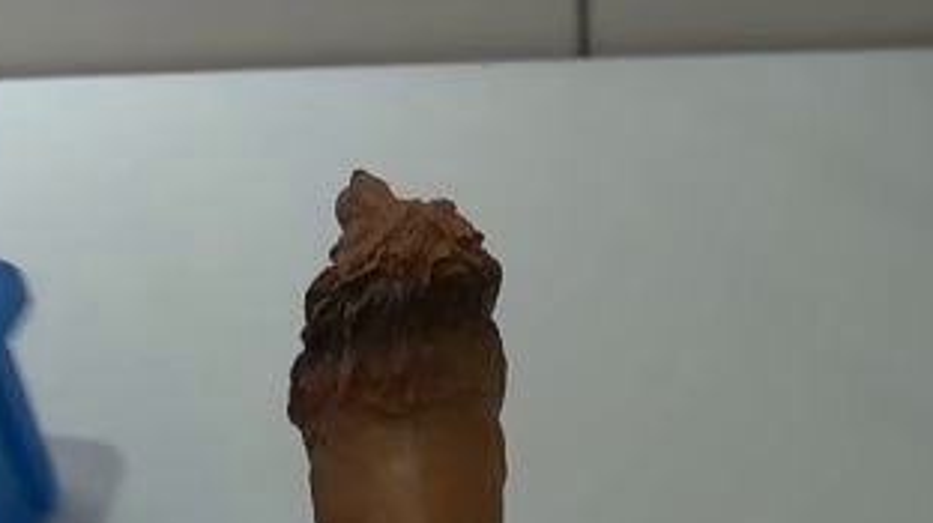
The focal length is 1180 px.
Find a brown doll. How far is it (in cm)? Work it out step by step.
Pixel: (402, 390)
Edge pixels: (312, 508), (503, 508)
Span in pixels = 503 − 312 = 191 px
Actual span ≈ 2.6 cm
Depth = focal length × actual span ÷ span in pixels = 1180 × 2.6 ÷ 191 = 16.1 cm
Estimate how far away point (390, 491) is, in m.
0.157
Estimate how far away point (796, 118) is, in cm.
45.3
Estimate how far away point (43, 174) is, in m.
0.486
